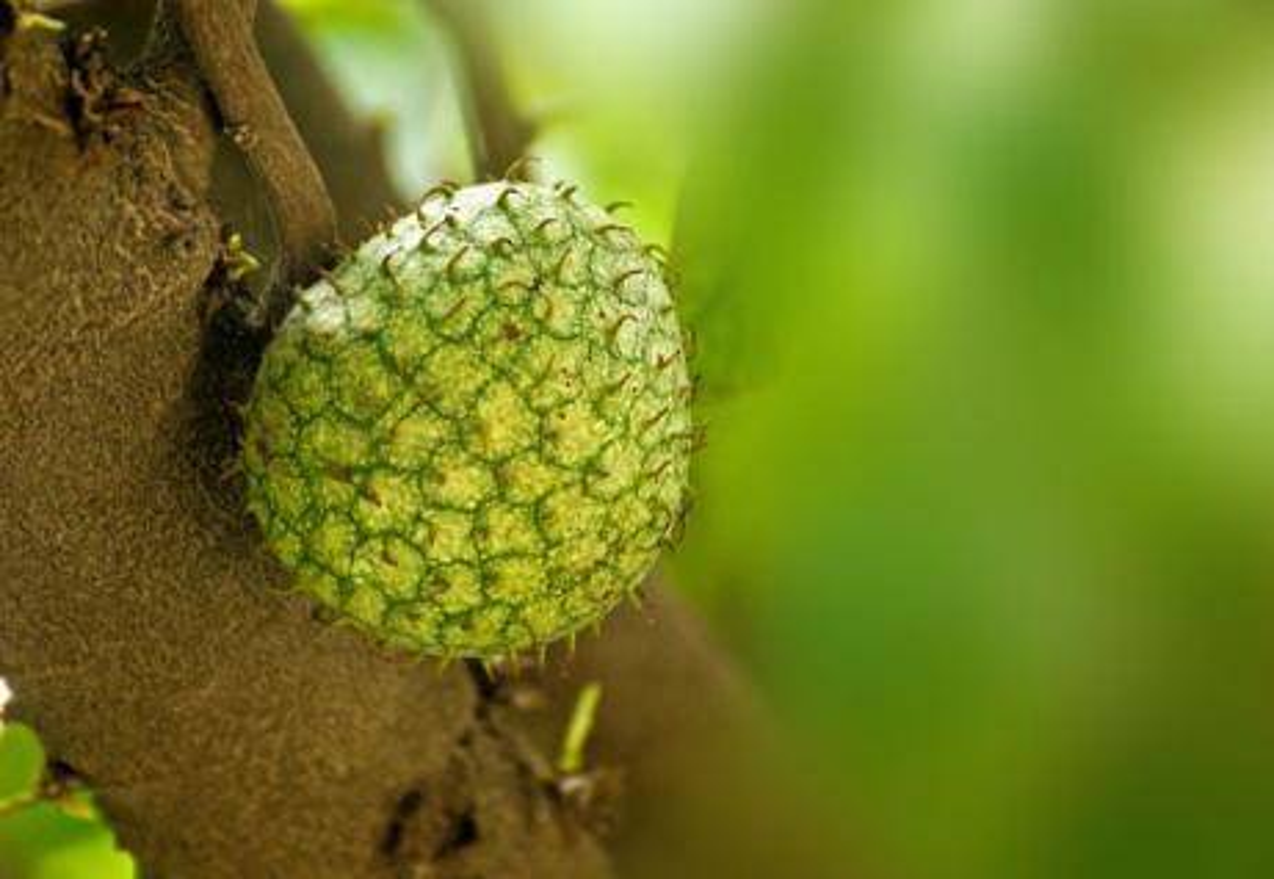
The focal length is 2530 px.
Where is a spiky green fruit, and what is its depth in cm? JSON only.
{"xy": [476, 427], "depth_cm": 56.9}
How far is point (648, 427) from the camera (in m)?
0.59
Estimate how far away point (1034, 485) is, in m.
0.69
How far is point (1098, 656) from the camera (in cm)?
68.7
